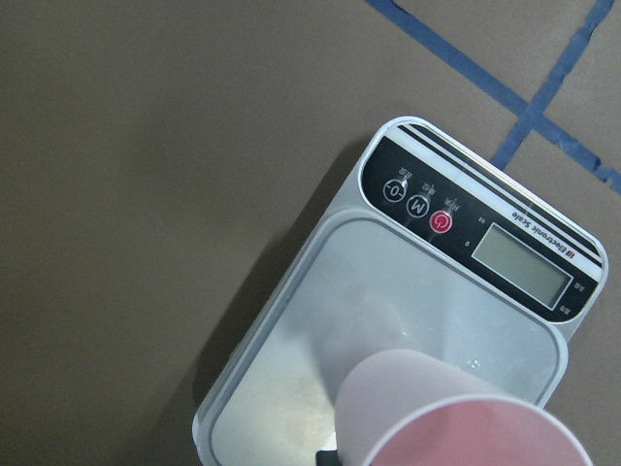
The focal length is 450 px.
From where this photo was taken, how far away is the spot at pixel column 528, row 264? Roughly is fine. 24 cm
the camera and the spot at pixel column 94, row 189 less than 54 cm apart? yes
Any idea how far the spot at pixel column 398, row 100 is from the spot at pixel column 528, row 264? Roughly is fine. 11 cm
